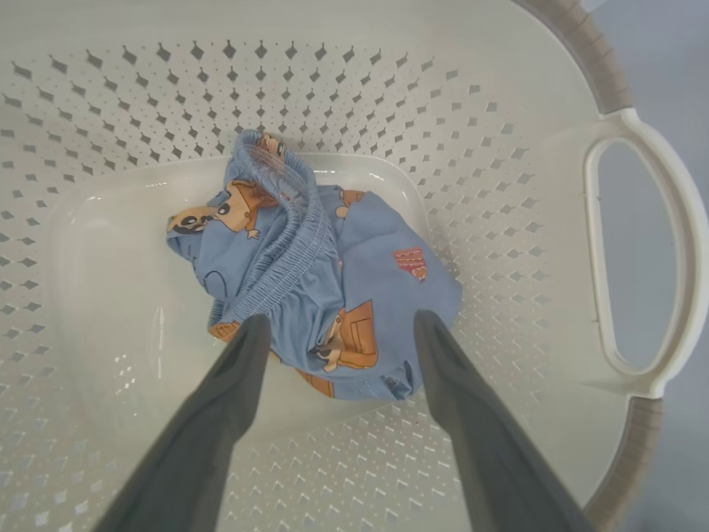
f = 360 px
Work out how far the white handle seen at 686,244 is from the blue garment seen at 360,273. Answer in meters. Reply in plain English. Between the white handle seen at 686,244 and the blue garment seen at 360,273, the distance is 0.128 m.
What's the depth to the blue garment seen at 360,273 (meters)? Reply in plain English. The blue garment seen at 360,273 has a depth from the camera of 0.187 m.
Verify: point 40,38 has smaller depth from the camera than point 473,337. Yes
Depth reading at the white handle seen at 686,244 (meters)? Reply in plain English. The white handle seen at 686,244 has a depth from the camera of 0.120 m.
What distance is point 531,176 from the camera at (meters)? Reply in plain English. From the viewpoint of this photo, point 531,176 is 0.164 m away.
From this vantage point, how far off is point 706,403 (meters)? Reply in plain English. The depth of point 706,403 is 0.338 m.
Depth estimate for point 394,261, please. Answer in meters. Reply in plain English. The camera's distance to point 394,261 comes out to 0.191 m.
